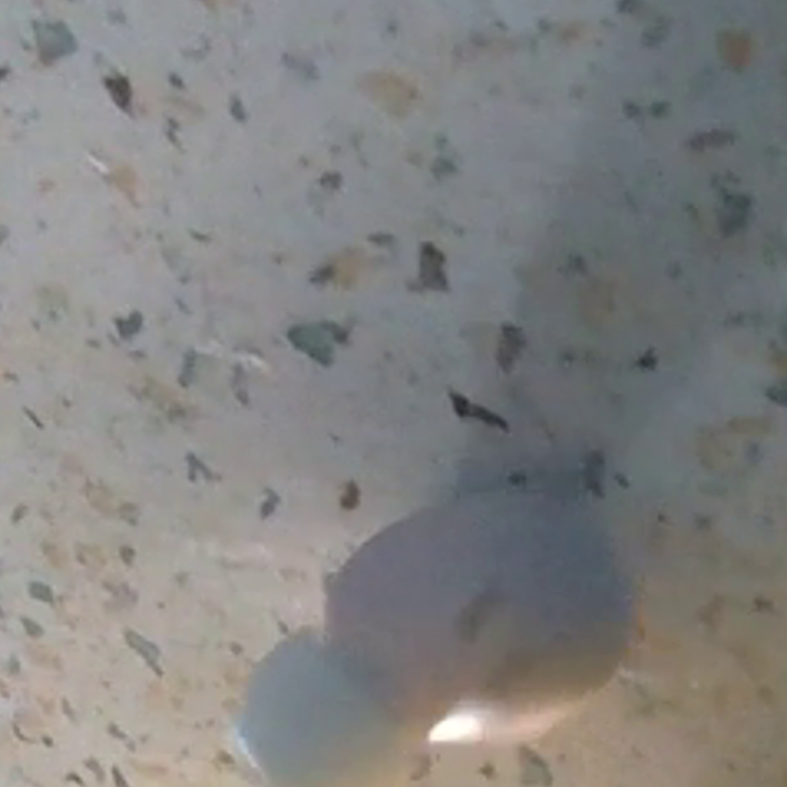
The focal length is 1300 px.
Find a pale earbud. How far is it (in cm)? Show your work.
Location: (454, 639)
Endpoints: (382, 530), (465, 743)
Apparent size = sqrt((465 - 382)^2 + (743 - 530)^2) = 229 px
Real size ≈ 1.6 cm
Depth = focal length * real size / apparent size = 1300 * 1.6 / 229 = 9.1 cm
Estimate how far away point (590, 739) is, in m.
0.095
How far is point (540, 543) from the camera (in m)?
0.087
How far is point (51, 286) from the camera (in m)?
0.094
